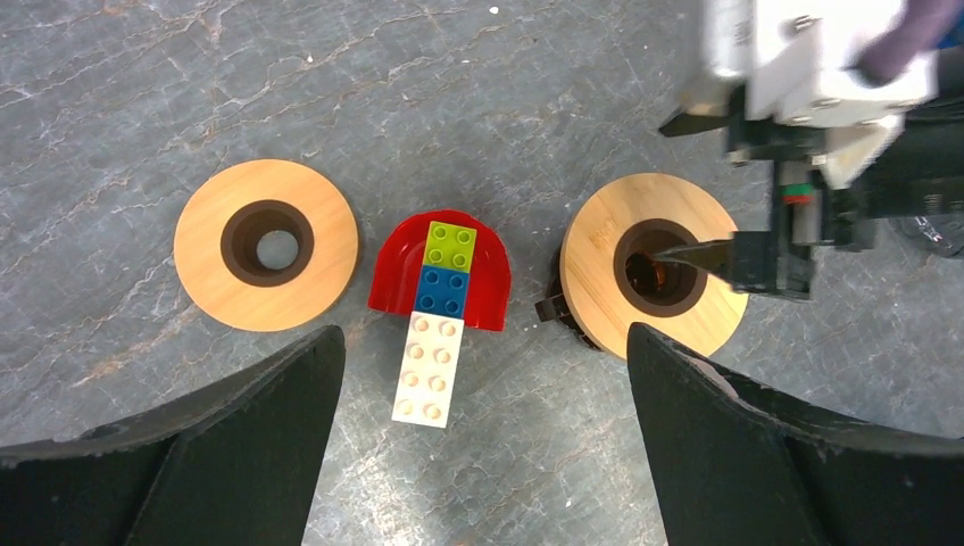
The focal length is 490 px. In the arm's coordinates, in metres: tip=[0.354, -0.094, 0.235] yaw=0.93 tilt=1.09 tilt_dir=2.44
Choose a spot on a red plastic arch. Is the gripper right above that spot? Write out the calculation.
Red plastic arch: at (399, 255)
Spot straight below the gripper: (456, 354)
Error right in the image ~ -0.038 m
Error up in the image ~ 0.071 m
Image right, in the arm's axes = (cos(yaw), sin(yaw)) = (cos(0.93), sin(0.93)) = (0.598, 0.802)
Image up, in the arm's axes = (-sin(yaw), cos(yaw)) = (-0.802, 0.598)
Move = error right * image right + error up * image up = -0.038 * (0.598, 0.802) + 0.071 * (-0.802, 0.598) = (-0.080, 0.012) m
Target = tip + move = (0.354, -0.094) + (-0.080, 0.012) = (0.274, -0.082) m
Length of the move = sqrt((-0.080)**2 + 0.012**2) = 0.081 m
Lined up (within 0.02 m)? 0.081 >= 0.02, so no
